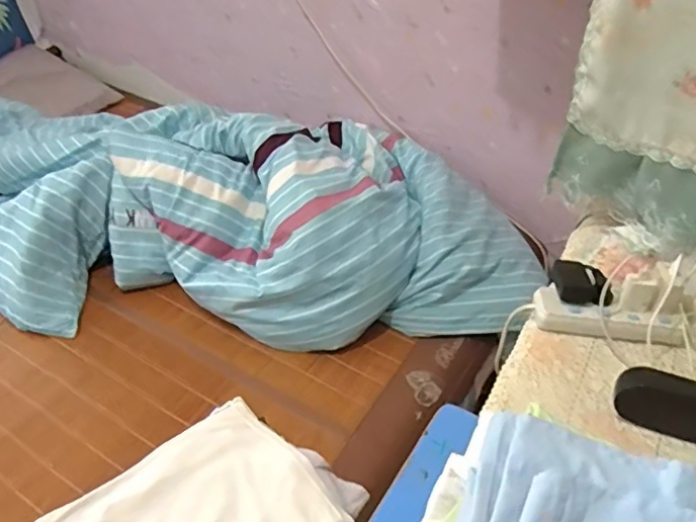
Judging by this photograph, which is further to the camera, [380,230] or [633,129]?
[380,230]

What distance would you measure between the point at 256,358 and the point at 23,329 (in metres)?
0.521

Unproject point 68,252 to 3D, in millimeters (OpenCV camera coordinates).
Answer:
(-639, -20, 1294)

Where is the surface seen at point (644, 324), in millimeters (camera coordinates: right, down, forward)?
(420, 89, 803)

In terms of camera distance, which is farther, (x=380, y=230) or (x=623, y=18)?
(x=380, y=230)

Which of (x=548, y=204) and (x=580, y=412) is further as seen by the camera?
(x=548, y=204)

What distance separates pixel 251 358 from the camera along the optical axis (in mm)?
1206

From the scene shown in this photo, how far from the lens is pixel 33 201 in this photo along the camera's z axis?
1.289 metres

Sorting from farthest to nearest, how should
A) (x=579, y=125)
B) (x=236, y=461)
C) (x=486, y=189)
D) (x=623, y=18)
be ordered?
(x=486, y=189), (x=579, y=125), (x=623, y=18), (x=236, y=461)

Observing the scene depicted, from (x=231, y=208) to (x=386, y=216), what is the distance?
0.357 m

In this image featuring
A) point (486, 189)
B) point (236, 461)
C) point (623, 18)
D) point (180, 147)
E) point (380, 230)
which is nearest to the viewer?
point (236, 461)

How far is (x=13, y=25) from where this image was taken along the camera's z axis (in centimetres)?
203.3

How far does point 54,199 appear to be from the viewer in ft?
4.247

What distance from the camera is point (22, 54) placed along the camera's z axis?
6.810 ft

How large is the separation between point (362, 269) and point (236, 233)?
31.9 cm

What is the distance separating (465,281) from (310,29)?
0.877 meters

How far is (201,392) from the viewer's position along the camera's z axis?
3.800 feet

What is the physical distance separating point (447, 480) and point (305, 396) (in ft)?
2.303

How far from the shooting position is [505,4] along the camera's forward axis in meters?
1.242

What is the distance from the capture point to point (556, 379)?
789mm

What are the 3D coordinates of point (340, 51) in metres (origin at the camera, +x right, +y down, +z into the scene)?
(-0.021, -0.571, 1.542)

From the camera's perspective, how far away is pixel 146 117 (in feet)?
4.938

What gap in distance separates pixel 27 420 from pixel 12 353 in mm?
184
